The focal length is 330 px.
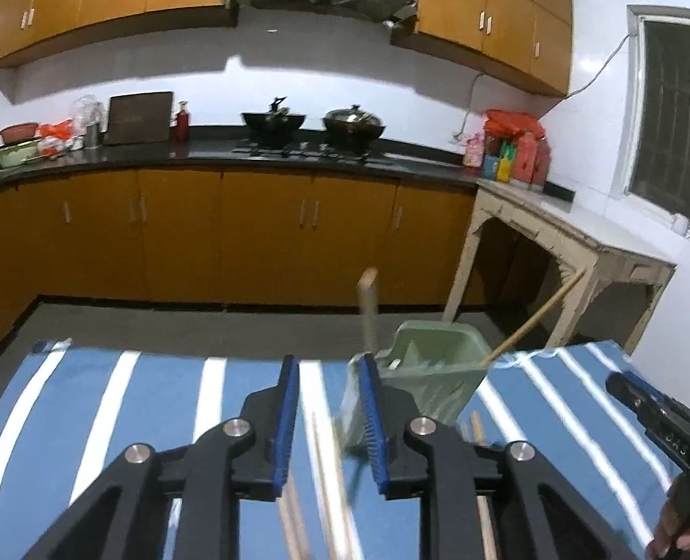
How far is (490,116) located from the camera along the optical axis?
184.1cm

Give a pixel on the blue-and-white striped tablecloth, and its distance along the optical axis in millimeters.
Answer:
(142, 417), 313 millimeters

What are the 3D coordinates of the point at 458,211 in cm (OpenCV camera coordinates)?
(56.4, -33.8, 154.8)

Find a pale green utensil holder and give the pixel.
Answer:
(430, 372)

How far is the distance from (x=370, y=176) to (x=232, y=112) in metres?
0.909

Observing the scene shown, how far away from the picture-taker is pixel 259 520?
245 mm

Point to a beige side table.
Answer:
(571, 240)

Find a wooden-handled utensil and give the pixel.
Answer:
(369, 304)

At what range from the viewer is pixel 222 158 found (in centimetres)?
121.0

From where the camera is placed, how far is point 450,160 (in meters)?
1.983

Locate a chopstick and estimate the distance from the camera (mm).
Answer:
(534, 319), 271 mm

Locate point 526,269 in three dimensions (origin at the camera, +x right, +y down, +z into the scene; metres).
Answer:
(1.131, -0.070, 1.826)

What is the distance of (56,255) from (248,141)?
46.81 inches

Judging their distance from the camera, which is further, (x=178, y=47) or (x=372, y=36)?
(x=372, y=36)

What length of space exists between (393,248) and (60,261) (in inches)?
67.66

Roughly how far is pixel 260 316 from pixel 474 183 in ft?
4.109

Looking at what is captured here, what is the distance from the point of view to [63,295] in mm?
1298

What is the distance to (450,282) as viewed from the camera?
5.766 ft

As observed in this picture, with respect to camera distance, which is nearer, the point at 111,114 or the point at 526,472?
the point at 526,472

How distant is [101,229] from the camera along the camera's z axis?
3.943 ft

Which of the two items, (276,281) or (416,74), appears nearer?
(276,281)

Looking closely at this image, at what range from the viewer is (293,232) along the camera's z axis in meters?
1.438
